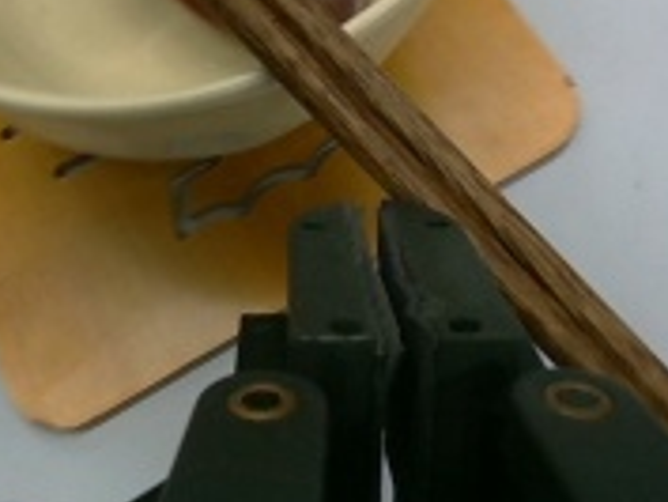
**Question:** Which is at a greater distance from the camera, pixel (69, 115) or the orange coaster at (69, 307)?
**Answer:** The orange coaster at (69, 307)

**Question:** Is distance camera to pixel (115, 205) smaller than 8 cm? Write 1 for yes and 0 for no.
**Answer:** 0

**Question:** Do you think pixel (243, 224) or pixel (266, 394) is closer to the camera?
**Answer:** Pixel (266, 394)

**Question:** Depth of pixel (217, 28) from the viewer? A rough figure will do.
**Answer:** 18 cm

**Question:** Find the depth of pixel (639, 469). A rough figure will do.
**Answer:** 6 cm

